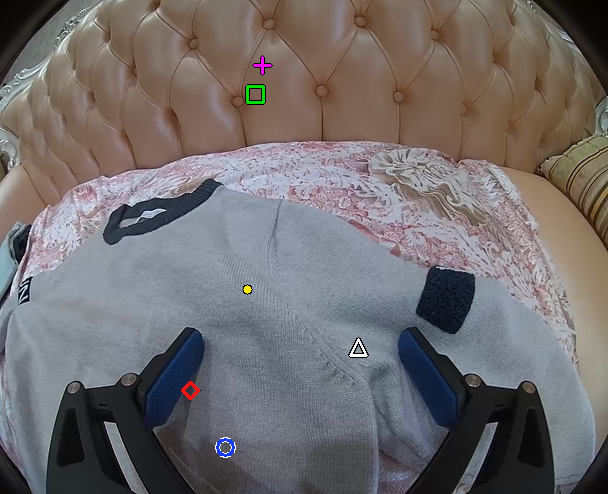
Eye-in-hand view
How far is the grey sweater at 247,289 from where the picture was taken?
Close to 0.131 meters.

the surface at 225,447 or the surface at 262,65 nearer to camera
Pretty sure it's the surface at 225,447.

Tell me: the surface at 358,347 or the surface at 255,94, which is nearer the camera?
It looks like the surface at 358,347 is nearer.

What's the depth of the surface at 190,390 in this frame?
About 0.094 meters.

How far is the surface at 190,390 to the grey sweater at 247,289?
approx 0.065 meters

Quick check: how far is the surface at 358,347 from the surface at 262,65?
~0.397 meters

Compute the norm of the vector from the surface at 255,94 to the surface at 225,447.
Approximately 0.428 meters.

